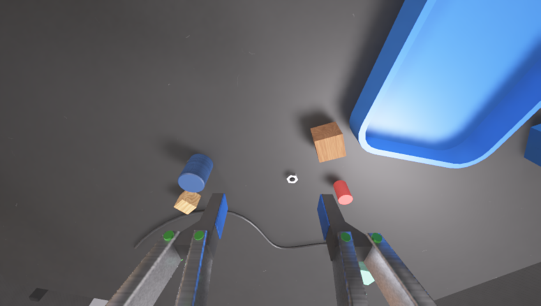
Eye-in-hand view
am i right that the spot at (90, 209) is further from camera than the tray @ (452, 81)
Yes.
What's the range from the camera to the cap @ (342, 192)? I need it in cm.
The camera is 24.9 centimeters from the cap @ (342, 192).
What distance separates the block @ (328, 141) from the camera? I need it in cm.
Somewhere near 19.8 centimeters.
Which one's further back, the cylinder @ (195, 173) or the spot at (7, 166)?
Looks like the spot at (7, 166).
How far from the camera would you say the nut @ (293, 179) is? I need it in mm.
Around 264 millimeters.
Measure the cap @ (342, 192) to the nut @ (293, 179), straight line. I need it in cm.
Somewhere around 6.6 centimeters.
